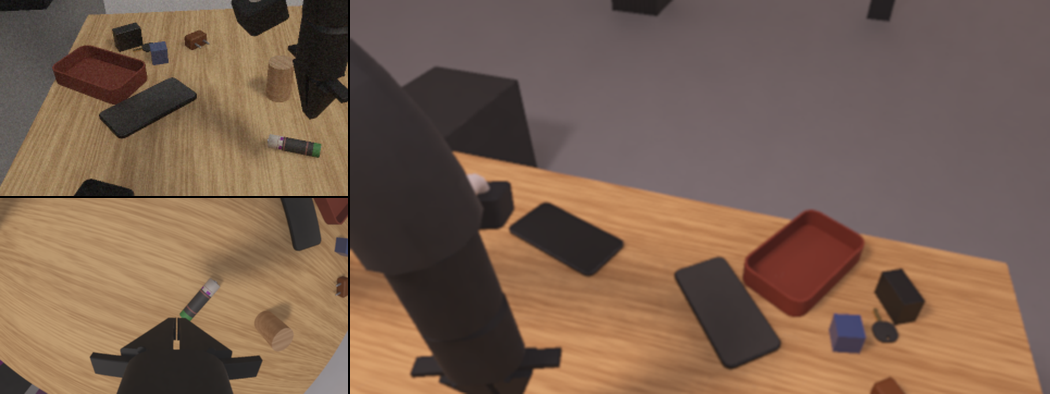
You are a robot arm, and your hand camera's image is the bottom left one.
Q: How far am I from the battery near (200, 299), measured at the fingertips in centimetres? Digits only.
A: 7.9
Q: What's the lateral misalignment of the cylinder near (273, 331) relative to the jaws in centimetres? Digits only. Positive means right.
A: 12.8
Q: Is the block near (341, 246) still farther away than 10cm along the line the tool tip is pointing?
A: No
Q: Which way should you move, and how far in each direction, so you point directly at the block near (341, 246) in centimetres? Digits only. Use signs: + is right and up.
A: [29.9, 9.2]
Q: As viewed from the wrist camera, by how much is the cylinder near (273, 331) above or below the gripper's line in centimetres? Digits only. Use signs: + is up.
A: -3.8
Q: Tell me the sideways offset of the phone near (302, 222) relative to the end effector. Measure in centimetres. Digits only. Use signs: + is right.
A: 19.1
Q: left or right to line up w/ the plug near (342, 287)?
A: right
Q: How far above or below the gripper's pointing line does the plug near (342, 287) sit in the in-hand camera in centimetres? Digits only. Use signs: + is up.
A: 1.7
